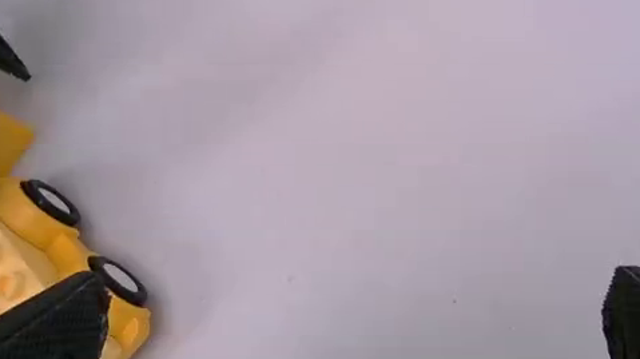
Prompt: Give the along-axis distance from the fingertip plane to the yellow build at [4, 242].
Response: About 7.7cm, forward only.

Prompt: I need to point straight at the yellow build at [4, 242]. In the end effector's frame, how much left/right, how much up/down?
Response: Move 12.8cm left and 5.3cm down.

